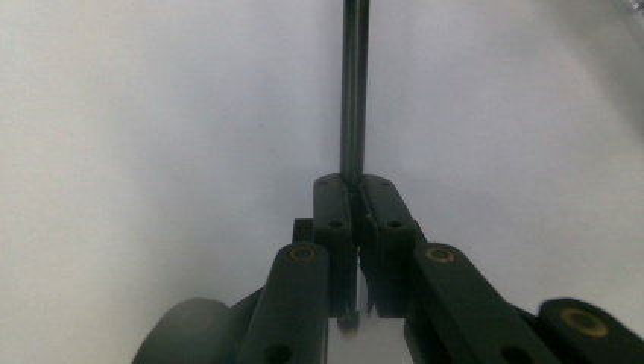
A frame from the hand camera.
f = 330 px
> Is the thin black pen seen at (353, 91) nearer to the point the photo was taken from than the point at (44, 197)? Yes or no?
yes
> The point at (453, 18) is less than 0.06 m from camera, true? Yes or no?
no
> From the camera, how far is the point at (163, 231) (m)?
I'd say 0.123 m.
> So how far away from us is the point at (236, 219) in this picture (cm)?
The depth is 12.1 cm.
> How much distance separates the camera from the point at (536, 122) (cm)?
That's 11.2 cm.
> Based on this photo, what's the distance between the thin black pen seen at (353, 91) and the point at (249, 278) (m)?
About 0.078 m apart.
